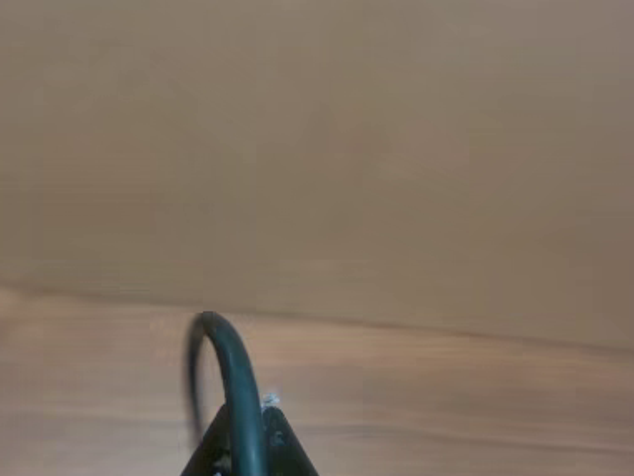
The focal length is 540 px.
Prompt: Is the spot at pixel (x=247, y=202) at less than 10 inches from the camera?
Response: no

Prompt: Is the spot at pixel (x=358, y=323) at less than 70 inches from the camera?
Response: yes

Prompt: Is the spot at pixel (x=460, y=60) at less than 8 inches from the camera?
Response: no

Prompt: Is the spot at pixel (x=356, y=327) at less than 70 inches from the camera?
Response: yes

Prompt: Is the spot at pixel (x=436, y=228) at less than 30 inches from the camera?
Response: yes

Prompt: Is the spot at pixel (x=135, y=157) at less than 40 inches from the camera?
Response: yes

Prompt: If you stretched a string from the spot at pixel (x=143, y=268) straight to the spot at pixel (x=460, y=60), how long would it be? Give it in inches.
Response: around 16.5 inches

